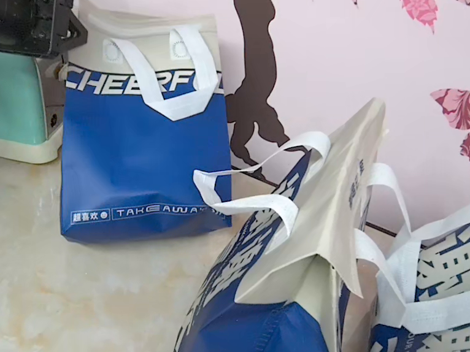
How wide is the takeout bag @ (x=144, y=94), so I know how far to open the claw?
About 19.5 cm.

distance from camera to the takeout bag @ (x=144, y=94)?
Estimated at 49.2 cm.

